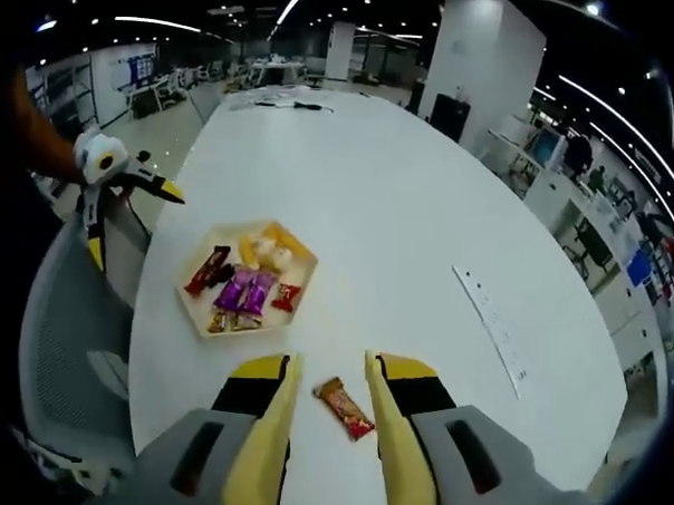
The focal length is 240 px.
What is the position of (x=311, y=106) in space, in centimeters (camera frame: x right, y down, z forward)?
(-12.4, -73.5, 102.0)

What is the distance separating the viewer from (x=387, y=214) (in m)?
0.506

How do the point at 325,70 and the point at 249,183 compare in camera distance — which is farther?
the point at 325,70

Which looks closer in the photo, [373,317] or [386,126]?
[373,317]

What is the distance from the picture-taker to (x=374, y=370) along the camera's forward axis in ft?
0.283

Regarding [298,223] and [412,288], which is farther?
[298,223]

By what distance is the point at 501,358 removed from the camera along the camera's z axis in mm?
302

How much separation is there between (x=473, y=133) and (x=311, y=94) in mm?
1976

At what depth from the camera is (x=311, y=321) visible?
1.047ft

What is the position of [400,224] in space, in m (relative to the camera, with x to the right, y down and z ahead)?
(0.134, -0.059, 0.487)

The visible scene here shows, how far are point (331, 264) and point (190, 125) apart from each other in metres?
4.464

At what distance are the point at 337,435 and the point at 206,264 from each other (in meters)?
0.302

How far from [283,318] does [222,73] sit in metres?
7.011

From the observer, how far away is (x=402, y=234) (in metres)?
0.467

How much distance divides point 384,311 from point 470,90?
2839 millimetres

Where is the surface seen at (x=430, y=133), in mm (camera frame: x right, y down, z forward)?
(487, -624, 1054)

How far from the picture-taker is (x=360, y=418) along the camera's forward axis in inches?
8.85

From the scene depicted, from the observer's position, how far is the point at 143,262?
0.346 metres

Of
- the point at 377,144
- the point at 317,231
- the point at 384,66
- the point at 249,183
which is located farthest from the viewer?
the point at 384,66

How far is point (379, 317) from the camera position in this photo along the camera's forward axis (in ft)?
1.108

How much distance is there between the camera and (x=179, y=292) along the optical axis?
12.20 inches

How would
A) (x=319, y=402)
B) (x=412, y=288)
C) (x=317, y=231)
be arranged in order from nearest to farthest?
(x=319, y=402)
(x=412, y=288)
(x=317, y=231)

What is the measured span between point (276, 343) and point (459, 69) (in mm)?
3171
